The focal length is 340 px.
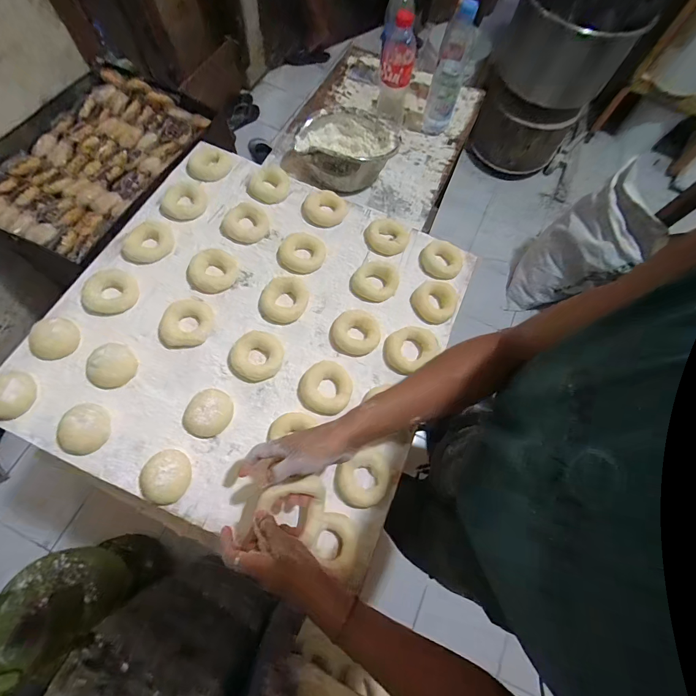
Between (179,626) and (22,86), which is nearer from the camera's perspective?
(179,626)

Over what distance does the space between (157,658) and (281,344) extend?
2.113ft

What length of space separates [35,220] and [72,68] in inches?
20.12

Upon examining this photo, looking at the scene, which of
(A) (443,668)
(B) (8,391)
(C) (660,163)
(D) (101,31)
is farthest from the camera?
(C) (660,163)

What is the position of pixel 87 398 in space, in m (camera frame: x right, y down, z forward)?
(-0.360, 0.070, 0.473)

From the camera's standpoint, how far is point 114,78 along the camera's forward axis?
1117mm

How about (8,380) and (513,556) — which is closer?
(513,556)

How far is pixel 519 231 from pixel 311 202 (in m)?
1.525

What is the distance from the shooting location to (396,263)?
59.5cm

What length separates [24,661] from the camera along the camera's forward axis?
2.252 ft

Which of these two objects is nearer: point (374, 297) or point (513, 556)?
point (513, 556)

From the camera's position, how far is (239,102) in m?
1.818

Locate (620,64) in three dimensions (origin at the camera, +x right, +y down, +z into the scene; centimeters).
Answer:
(121.8, -126.7, 153.1)

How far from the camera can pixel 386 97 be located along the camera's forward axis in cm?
84.7

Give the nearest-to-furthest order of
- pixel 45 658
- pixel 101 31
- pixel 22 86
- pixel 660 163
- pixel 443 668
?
1. pixel 443 668
2. pixel 45 658
3. pixel 22 86
4. pixel 101 31
5. pixel 660 163

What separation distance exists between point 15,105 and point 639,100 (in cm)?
264.3

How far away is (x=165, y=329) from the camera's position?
0.508m

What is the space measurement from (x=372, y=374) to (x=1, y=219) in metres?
1.144

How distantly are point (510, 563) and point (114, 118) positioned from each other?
1.509 meters

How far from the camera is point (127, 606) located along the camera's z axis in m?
0.715

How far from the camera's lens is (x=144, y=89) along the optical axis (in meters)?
1.122

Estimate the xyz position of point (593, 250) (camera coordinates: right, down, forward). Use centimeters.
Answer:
(84.6, -33.7, 118.1)

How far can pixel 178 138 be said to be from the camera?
108.1 centimetres
